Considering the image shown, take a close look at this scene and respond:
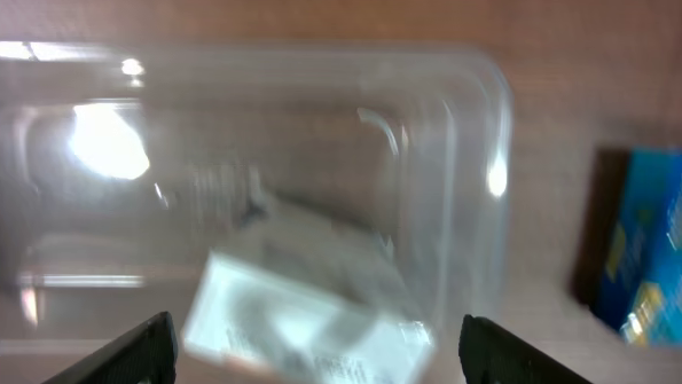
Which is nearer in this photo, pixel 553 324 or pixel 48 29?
pixel 48 29

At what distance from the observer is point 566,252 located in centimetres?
24.1

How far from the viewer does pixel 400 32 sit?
8.49 inches

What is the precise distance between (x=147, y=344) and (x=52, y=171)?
0.196 metres

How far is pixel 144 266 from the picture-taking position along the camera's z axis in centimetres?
22.5

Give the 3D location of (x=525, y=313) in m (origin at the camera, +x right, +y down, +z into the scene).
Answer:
(0.120, 0.079, 0.245)

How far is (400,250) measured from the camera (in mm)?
234

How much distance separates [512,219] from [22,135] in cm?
30.0

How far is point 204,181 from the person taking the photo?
220 mm

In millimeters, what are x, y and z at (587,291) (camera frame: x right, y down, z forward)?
(161, 65, 246)

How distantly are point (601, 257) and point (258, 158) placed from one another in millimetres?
226

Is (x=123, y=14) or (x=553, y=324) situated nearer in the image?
(x=123, y=14)

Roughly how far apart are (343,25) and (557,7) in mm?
126

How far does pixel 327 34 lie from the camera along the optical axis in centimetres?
21.3

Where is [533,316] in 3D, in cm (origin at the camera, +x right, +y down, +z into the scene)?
(12.6, 8.2, 24.6)

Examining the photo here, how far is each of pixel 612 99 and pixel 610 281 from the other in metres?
0.114

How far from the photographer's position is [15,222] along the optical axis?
21.6 cm

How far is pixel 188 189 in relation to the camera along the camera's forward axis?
22.0 cm

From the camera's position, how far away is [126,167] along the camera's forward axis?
0.708ft

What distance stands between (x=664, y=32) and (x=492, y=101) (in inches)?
4.27

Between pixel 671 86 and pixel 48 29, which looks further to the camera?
pixel 671 86
